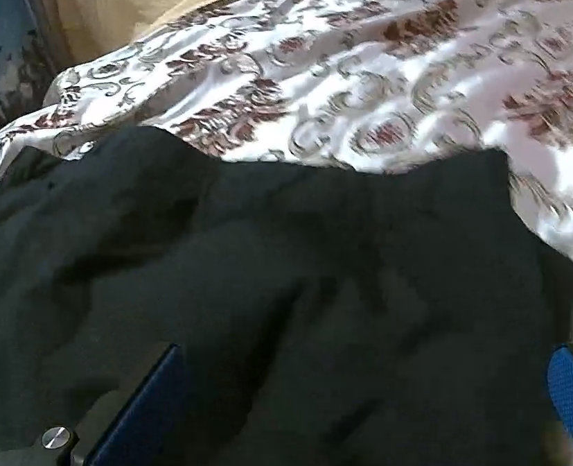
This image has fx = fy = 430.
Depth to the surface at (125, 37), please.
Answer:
~1125 millimetres.
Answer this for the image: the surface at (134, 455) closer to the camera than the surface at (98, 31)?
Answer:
Yes.
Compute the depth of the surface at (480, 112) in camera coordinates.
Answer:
~388 millimetres.
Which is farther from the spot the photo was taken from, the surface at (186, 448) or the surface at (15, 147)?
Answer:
The surface at (15, 147).
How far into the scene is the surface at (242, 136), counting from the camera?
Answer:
~452 millimetres.
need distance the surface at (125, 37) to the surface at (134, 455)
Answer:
~1297 millimetres.
